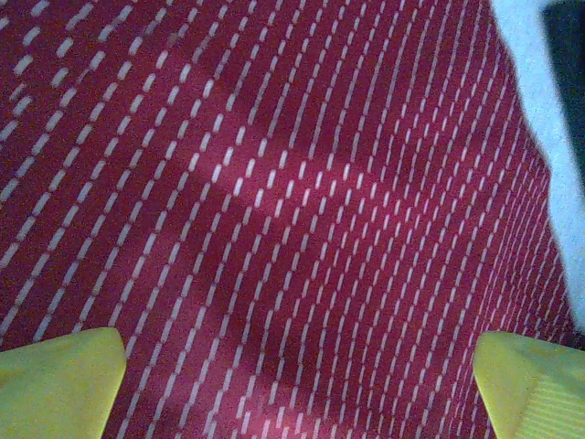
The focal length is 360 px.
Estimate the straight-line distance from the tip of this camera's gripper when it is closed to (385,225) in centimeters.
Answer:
13.9

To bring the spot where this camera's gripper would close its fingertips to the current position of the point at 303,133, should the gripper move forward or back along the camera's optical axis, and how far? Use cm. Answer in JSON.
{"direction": "forward", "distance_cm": 10.1}

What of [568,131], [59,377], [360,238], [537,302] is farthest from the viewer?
[568,131]

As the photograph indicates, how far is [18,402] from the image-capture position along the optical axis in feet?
0.203

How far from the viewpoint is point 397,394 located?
0.216 metres

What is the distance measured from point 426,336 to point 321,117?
152mm

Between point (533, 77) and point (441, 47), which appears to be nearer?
point (441, 47)

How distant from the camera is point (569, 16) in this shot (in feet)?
1.021

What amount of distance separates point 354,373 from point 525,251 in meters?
0.180

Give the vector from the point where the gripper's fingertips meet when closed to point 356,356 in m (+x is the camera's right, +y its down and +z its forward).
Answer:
(0.036, 0.045, 0.112)

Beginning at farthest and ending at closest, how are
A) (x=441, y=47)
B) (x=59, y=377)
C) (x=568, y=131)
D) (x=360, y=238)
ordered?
(x=568, y=131)
(x=441, y=47)
(x=360, y=238)
(x=59, y=377)

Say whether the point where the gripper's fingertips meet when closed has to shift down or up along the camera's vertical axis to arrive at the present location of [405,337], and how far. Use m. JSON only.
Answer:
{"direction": "down", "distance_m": 0.040}

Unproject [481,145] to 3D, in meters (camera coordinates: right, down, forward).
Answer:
(0.137, -0.053, 0.256)

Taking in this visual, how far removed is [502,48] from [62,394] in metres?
0.335

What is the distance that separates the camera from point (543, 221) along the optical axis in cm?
29.9

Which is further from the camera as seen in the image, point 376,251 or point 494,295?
point 494,295

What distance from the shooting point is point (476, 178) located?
25.3cm

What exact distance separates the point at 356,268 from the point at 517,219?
0.156m

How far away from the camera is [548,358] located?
0.241 feet

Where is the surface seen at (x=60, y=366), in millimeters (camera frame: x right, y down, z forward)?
(-47, 30, 72)

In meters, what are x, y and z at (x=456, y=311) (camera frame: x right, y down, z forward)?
(0.112, 0.063, 0.240)

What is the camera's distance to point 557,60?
0.319m

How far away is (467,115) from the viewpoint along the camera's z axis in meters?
0.251

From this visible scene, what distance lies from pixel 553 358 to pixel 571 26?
1.197ft

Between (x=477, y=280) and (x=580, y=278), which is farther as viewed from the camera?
(x=580, y=278)

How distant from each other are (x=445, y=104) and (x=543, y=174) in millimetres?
129

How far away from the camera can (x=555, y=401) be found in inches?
2.58
